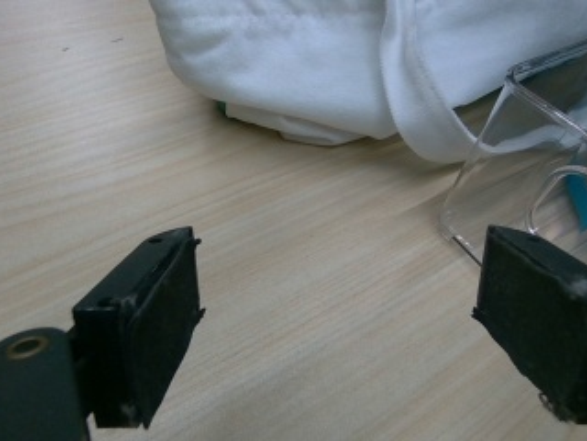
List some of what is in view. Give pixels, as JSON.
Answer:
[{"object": "tray wall", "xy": [562, 101]}]

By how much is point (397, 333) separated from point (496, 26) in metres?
0.166

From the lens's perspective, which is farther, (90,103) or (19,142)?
(90,103)

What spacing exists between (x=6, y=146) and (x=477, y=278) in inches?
9.49

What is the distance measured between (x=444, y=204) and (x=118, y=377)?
0.527 ft

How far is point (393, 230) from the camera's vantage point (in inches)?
7.46

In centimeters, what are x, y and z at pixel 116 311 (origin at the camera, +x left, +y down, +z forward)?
(2.8, 1.4, 6.4)

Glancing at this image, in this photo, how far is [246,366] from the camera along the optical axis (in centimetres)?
14.5

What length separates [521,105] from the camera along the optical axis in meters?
0.131

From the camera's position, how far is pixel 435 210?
0.199 metres

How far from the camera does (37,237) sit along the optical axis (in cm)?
17.4

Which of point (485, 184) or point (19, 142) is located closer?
point (485, 184)

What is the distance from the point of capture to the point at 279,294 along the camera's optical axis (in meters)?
0.164

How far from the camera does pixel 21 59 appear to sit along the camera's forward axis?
25.9cm

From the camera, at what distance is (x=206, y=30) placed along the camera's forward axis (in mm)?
193

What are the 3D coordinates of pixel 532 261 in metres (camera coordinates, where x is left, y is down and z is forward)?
(-0.044, 0.008, 0.071)

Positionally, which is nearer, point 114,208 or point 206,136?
point 114,208

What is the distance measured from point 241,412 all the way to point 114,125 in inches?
6.63
